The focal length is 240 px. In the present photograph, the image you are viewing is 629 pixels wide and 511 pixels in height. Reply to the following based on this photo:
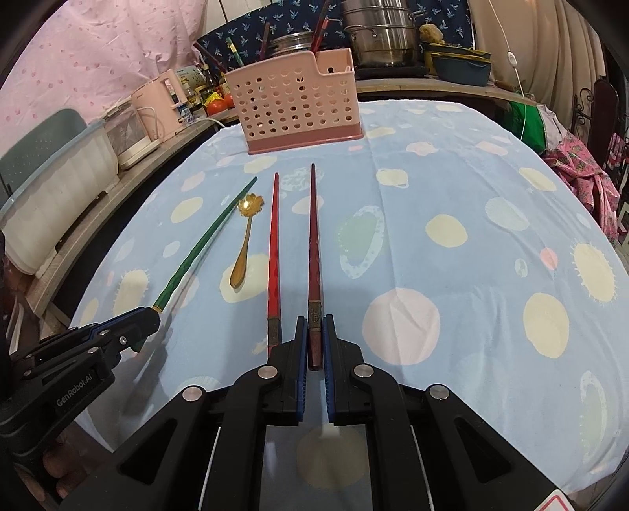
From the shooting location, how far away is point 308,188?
245 millimetres

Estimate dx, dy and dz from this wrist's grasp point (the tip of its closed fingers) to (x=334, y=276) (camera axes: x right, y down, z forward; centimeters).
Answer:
(1.1, -2.8, 3.4)

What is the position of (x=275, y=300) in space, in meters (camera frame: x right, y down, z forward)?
(-0.027, 0.024, 0.157)

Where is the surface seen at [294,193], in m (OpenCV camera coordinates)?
(-0.023, -0.073, 0.244)

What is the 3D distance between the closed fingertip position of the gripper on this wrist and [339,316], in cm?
2.0

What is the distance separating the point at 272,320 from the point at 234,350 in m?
0.032

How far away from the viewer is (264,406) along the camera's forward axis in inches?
2.44

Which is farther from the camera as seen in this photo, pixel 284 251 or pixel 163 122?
pixel 163 122

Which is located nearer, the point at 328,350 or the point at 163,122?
the point at 328,350

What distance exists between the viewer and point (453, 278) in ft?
0.461

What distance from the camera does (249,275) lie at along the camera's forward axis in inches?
7.11

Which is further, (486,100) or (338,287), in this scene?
(486,100)

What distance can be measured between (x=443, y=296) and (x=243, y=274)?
5.57 inches

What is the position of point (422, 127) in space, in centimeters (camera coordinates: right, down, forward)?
(16.9, -21.7, 31.6)

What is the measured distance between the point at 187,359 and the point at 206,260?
3.71 inches

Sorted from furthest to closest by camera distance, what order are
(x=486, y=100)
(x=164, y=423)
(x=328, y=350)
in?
(x=486, y=100) → (x=328, y=350) → (x=164, y=423)

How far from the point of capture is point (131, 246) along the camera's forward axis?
0.872ft

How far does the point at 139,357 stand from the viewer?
0.490ft

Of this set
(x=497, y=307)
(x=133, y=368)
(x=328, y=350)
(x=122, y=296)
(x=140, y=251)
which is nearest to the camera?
(x=328, y=350)

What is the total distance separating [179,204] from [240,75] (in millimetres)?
211

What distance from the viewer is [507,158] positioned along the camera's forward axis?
0.220 metres

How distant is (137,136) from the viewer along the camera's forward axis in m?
0.537

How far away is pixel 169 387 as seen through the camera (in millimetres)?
129

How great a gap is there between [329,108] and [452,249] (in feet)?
0.865

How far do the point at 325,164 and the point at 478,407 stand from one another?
0.277 meters

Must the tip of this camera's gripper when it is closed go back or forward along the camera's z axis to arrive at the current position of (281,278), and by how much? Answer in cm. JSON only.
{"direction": "forward", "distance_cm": 4.3}

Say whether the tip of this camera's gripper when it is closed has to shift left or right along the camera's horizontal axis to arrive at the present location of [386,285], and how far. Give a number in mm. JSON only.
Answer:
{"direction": "right", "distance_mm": 43}
